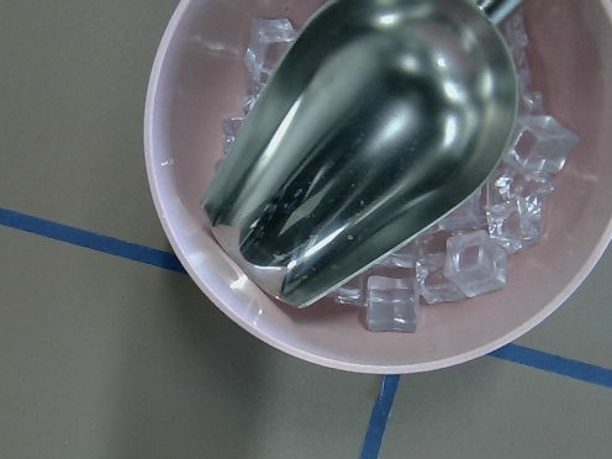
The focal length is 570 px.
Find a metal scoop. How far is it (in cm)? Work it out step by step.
Position in the image: (381, 120)
Edges: (277, 71), (468, 194)
Apparent size = √((468 - 277)² + (194 - 71)²) = 227 px
Actual size ≈ 9.7 cm
Depth = focal length × actual size / apparent size = 570 × 9.7 / 227 = 24.4 cm
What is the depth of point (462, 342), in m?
0.248
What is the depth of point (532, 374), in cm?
32.9
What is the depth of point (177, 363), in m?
0.346
